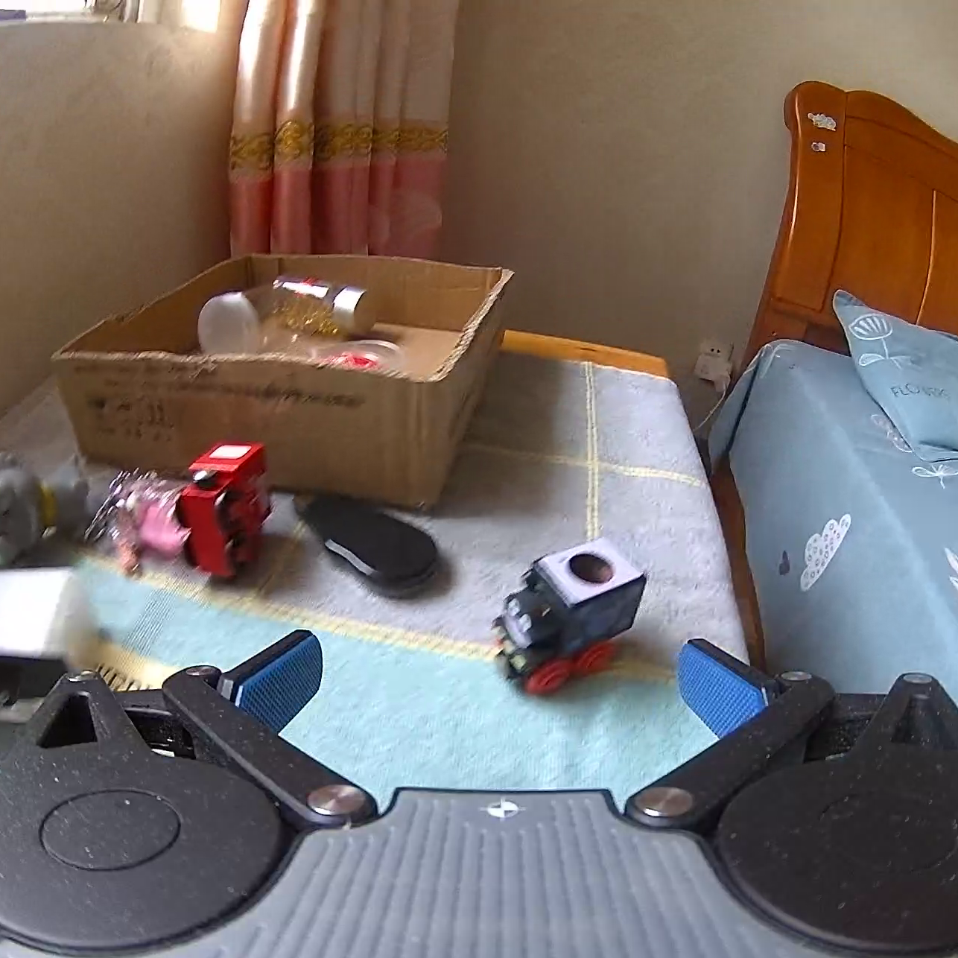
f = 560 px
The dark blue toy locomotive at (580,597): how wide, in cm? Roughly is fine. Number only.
6

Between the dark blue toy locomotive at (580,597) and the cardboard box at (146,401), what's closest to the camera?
dark blue toy locomotive

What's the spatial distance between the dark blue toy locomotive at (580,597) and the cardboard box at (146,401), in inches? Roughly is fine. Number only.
10

